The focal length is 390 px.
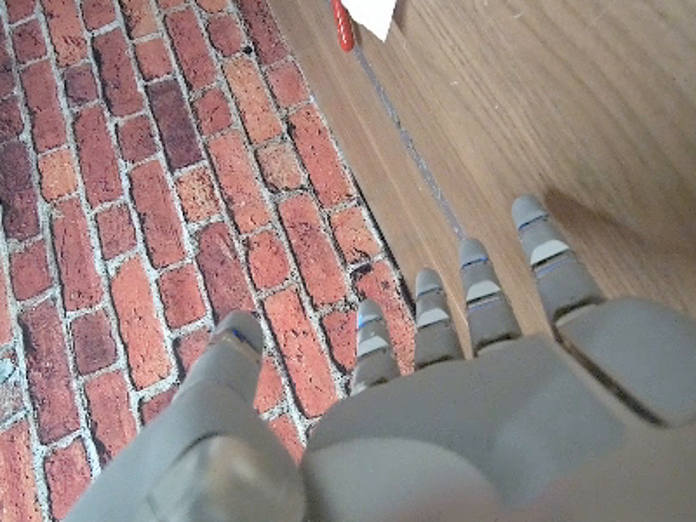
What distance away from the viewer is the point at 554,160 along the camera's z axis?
0.577 feet

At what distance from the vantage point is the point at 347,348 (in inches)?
22.05

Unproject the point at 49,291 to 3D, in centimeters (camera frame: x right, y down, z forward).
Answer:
(-45.3, 4.4, 63.1)

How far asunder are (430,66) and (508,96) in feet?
0.28

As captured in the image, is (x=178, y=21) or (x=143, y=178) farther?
(x=178, y=21)

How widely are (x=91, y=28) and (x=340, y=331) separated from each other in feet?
2.38

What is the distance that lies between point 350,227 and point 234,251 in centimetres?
18.6

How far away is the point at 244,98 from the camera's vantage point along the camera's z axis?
0.71 m

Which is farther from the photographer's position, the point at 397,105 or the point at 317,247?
the point at 317,247

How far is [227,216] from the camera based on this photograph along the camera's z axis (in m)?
0.64

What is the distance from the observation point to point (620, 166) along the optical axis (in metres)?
0.14

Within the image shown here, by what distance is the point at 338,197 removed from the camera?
2.094 ft

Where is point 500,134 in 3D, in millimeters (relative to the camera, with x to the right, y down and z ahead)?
(84, -64, 208)

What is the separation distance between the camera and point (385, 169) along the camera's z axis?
0.45 metres

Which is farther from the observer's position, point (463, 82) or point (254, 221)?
point (254, 221)

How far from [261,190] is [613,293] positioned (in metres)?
0.56

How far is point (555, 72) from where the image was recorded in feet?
0.51

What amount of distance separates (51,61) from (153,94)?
21.5cm

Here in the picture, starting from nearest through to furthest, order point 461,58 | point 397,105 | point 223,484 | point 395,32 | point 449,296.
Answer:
1. point 223,484
2. point 461,58
3. point 395,32
4. point 397,105
5. point 449,296

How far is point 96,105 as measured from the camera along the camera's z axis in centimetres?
73.3

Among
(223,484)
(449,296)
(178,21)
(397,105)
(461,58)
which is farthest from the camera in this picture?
(178,21)

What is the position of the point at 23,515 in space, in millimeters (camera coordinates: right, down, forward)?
(-425, 310, 539)

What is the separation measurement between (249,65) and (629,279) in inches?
28.87
